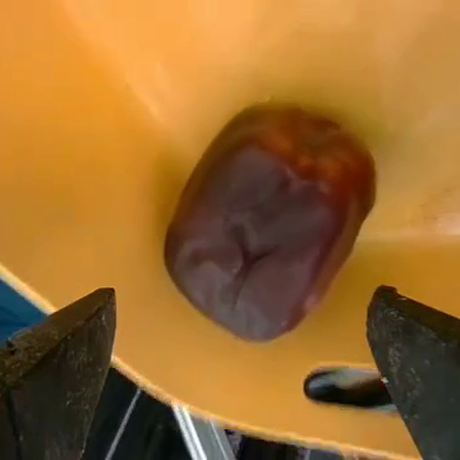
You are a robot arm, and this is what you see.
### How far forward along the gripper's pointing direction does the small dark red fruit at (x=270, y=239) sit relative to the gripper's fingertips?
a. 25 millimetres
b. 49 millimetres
a

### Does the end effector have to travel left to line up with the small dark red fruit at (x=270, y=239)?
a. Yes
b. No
b

